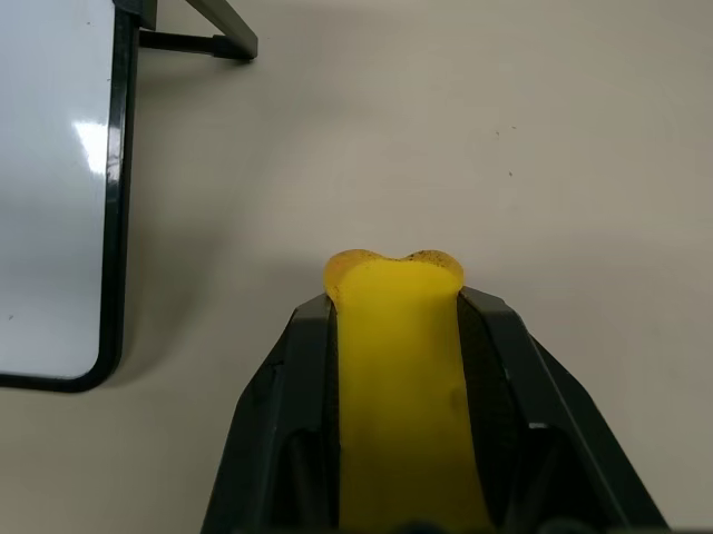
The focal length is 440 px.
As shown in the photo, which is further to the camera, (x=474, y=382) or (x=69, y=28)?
(x=69, y=28)

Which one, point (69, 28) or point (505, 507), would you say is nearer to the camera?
point (505, 507)

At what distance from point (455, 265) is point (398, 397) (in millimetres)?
39

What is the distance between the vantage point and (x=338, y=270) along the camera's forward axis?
9.7 centimetres

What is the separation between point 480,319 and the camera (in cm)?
7.9

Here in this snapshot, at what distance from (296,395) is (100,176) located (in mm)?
77

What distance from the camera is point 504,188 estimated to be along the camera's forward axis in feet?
0.435

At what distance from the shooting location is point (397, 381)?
3.37 inches

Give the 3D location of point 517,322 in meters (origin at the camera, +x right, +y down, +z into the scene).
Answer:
(0.030, 0.010, 0.080)

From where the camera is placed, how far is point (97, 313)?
0.347ft

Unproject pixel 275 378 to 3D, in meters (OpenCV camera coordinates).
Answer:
(-0.012, 0.017, 0.068)

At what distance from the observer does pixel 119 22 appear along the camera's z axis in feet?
0.326

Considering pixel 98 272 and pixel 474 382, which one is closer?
pixel 474 382

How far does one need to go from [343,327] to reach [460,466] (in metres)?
0.034

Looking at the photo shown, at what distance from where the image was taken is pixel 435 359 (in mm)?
88

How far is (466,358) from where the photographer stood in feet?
0.281

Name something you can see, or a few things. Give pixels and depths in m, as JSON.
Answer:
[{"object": "eraser", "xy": [398, 368], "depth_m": 0.087}]
